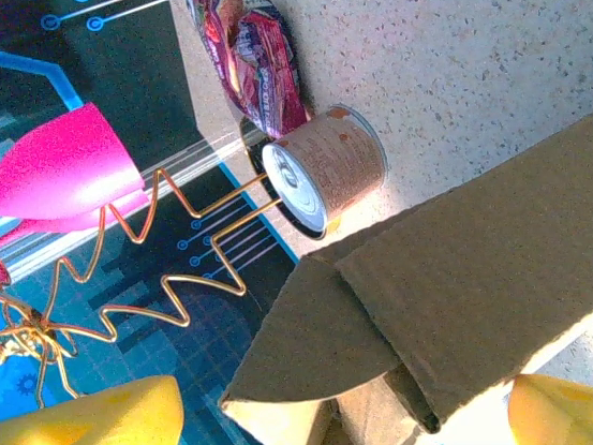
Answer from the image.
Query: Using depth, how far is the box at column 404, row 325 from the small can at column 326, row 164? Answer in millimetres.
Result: 197 millimetres
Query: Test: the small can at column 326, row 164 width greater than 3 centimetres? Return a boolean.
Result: true
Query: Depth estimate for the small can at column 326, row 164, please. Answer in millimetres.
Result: 286 millimetres
